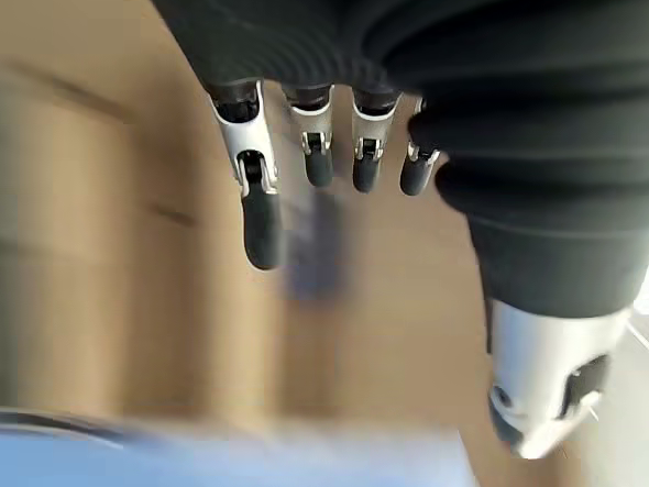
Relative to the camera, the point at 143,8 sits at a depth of 0.42 metres.
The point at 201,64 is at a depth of 0.09 metres.
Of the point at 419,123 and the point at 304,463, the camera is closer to the point at 419,123.
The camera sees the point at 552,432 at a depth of 0.07 metres.
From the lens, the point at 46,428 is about 0.12 metres away.
